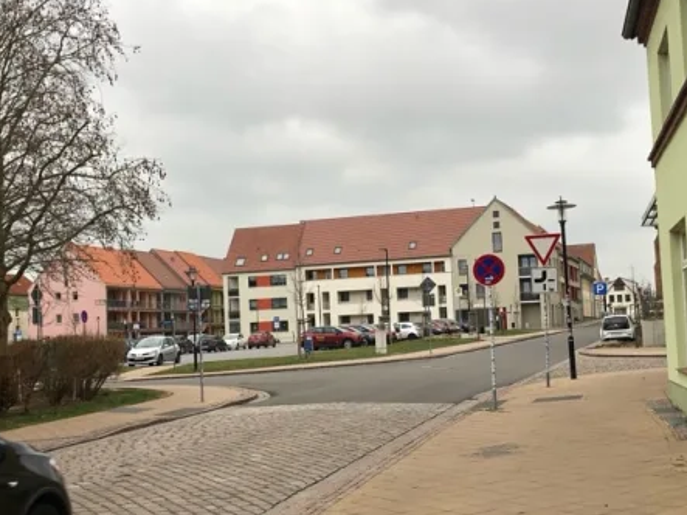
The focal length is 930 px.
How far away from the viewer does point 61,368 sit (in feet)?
69.7

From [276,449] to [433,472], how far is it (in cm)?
356

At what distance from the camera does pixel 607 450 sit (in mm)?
10742

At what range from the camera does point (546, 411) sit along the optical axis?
15.5 metres

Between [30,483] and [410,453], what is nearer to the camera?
[30,483]

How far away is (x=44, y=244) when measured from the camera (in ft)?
76.2

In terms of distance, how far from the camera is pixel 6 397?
64.5ft

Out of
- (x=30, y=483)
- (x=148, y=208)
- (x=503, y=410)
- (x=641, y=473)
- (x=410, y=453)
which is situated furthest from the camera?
(x=148, y=208)

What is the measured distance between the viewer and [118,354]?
2321 centimetres

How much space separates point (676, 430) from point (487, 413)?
174 inches

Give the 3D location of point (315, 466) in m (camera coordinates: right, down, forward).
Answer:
(-0.35, 2.59, 11.38)

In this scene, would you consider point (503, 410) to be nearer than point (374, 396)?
Yes

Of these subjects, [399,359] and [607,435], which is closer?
[607,435]

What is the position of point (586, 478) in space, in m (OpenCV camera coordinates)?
(2.39, 2.17, 9.07)

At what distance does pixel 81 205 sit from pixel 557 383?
13.0 meters

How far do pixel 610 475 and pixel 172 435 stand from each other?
8.53 m

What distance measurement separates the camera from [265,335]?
79024mm

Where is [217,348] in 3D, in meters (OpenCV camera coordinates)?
(-10.45, 7.56, 76.52)

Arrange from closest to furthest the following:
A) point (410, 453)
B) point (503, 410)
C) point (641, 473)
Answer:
point (641, 473)
point (410, 453)
point (503, 410)

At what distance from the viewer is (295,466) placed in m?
11.4

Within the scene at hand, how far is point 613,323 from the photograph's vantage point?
160ft

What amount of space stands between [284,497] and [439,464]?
2115mm

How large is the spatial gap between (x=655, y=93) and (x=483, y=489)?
8.79 m
